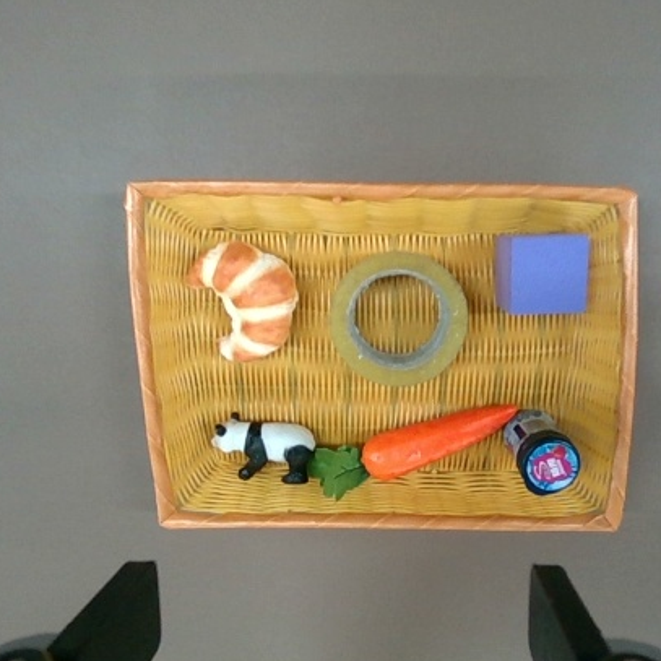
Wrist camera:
Could you tell me whether the basket would fit into a gap 50 centimetres wide? Reply YES or NO.
YES

Before I pick it up, is the tape wider than 6 centimetres? Reply YES or NO.
YES

So how long's the basket?
Roughly 39.7 centimetres

